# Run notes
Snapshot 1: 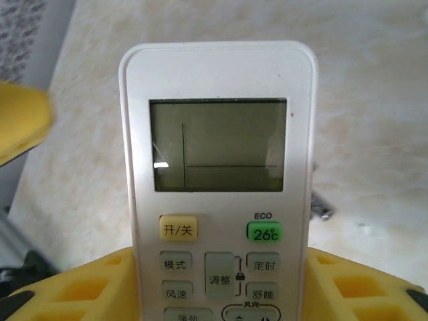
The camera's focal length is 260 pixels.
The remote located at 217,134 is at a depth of seven centimetres.
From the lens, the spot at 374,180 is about twenty-one centimetres away.
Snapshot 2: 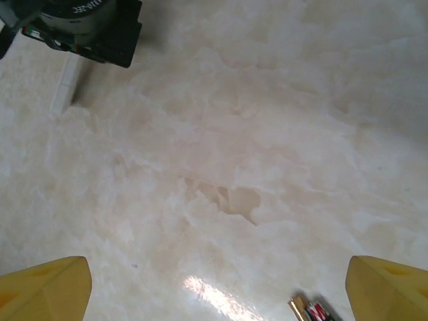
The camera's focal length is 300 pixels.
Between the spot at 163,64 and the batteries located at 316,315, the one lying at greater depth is the spot at 163,64.
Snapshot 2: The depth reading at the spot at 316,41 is twenty-four centimetres.
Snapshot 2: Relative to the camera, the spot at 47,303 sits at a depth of seven centimetres.
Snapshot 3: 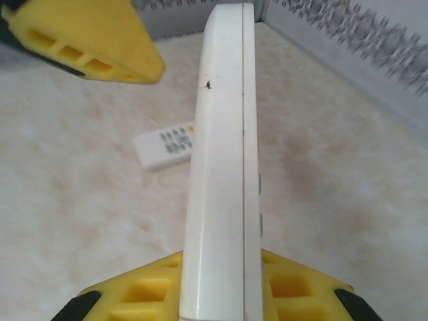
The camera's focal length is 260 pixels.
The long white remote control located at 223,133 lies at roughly seven centimetres from the camera.
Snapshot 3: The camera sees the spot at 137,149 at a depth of thirty-three centimetres.
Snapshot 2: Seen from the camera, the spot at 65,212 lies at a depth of thirty-five centimetres.
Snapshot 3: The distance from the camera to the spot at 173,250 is twenty-seven centimetres.
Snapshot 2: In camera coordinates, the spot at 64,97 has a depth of thirty-six centimetres.
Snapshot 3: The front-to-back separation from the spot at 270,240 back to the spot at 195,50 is twenty-three centimetres.
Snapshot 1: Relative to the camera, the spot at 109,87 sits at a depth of forty-five centimetres.
